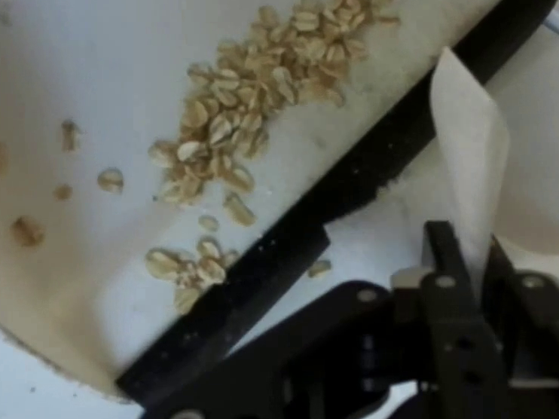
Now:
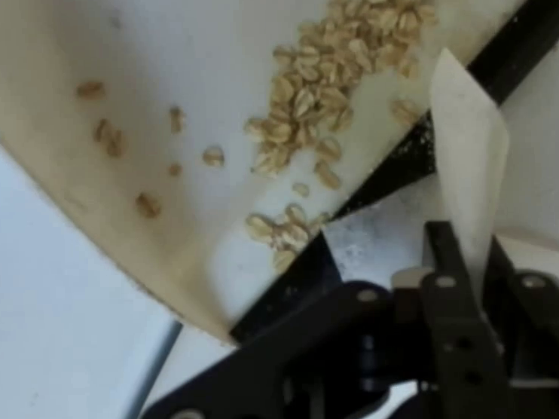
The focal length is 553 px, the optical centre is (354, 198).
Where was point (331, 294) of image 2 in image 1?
on the gripper
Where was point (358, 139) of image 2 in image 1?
[275, 173]
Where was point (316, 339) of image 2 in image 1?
on the gripper
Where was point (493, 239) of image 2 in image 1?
on the gripper
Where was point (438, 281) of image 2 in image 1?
on the gripper
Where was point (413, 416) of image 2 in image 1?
on the gripper
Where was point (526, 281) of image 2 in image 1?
on the gripper
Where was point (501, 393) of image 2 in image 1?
on the gripper
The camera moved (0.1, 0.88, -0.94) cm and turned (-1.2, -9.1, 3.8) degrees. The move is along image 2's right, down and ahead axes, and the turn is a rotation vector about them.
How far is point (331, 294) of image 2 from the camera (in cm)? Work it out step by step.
Match in image 1: it moves with the camera, so can't triangulate
Depth ≈ 12.1 cm
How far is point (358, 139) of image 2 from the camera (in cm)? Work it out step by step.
Match in image 1: (275, 173)
Lens distortion: small
Corrected for the turn = (275, 173) rotated by (1.2, 9.1, -3.8) degrees = (361, 164)
Disparity in y = 164 - 139 = 25 px
Pixels from centre = 164 - 198 = -34 px
Depth = (focal length × move down - pixels from centre × move ahead) / disparity = (553 × 0.88 - (-34) × (-0.94)) / 25 = (486.64 - 31.96) / 25 = 454.68 / 25 = 18.2 cm
